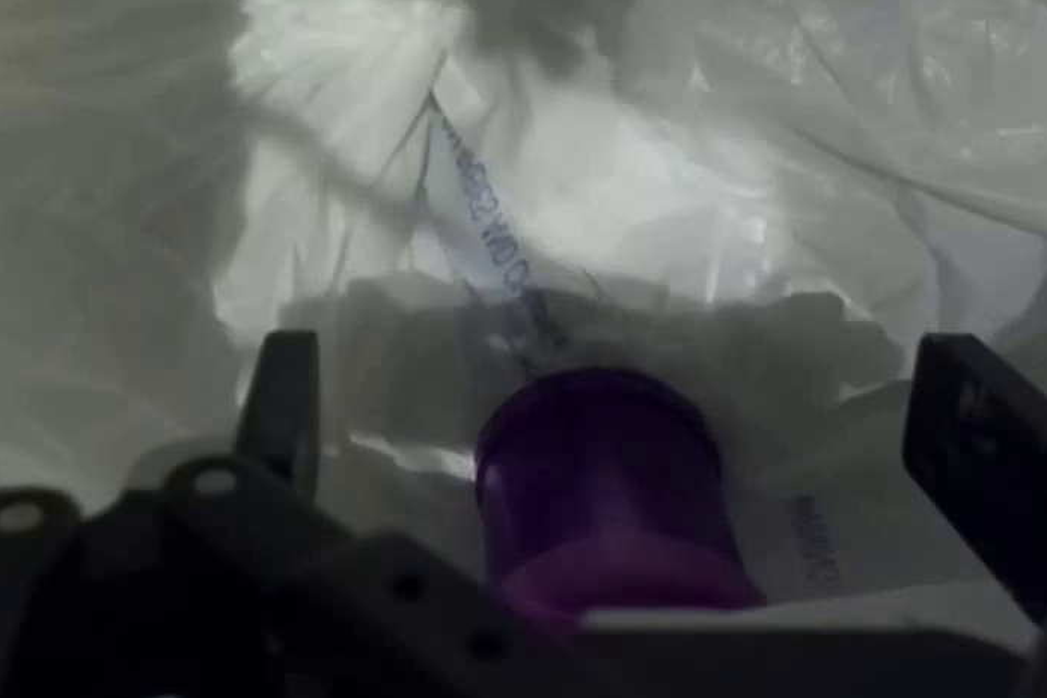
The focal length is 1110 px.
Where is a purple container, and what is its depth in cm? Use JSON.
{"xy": [603, 511], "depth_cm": 17.1}
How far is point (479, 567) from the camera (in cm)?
21.6
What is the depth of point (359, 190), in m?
0.189
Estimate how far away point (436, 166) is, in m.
0.186
